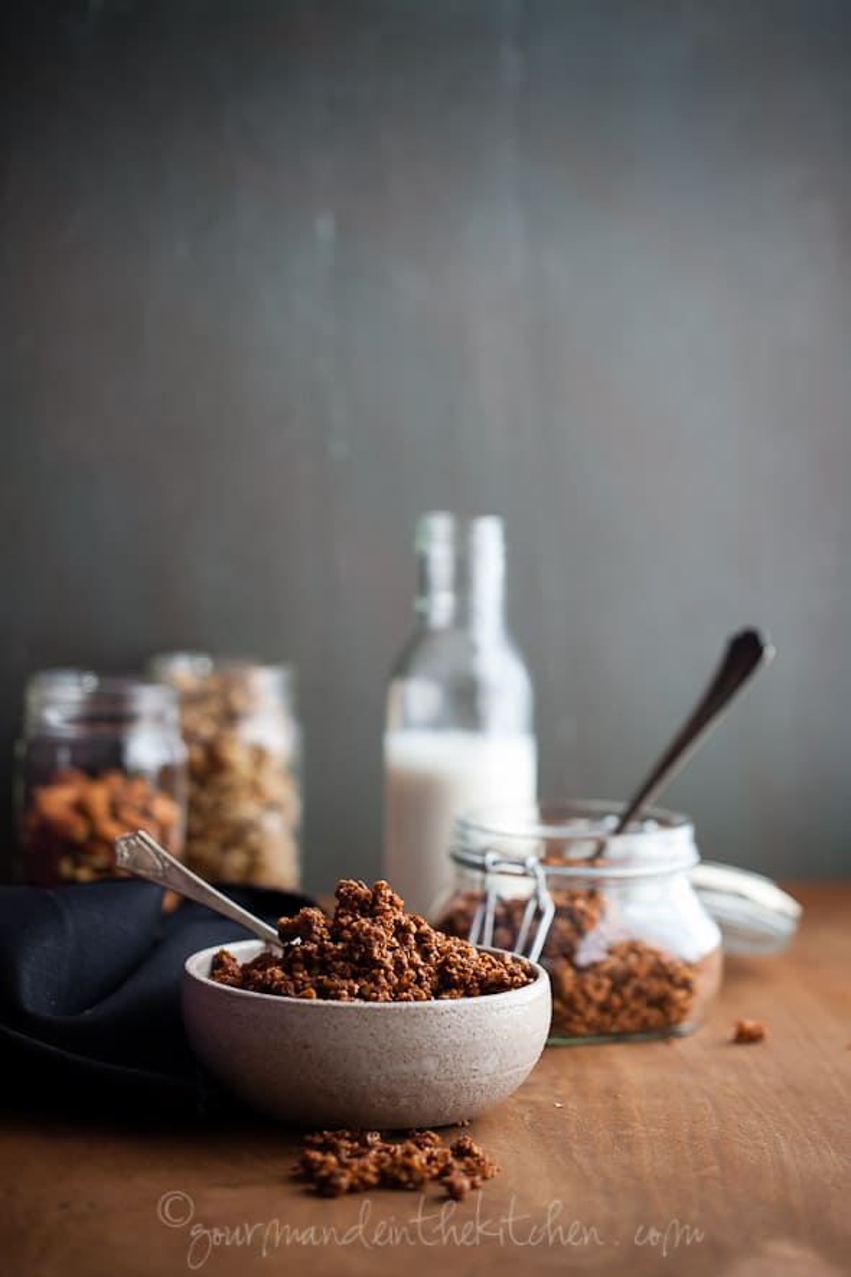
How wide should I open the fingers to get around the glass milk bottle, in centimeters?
6.6 centimetres
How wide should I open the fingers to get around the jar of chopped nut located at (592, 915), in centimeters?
10.0 centimetres
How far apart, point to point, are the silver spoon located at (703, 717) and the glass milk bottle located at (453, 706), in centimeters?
14.8 centimetres
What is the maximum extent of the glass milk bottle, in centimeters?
18.0 centimetres
